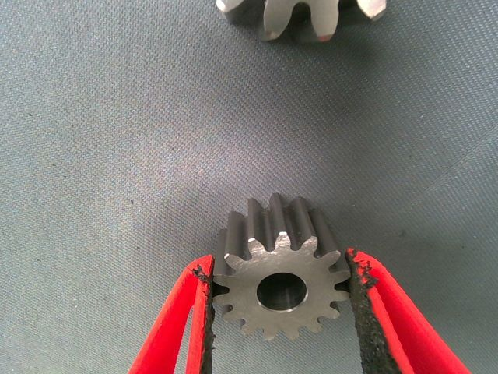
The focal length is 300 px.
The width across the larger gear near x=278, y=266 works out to 0.037 m.
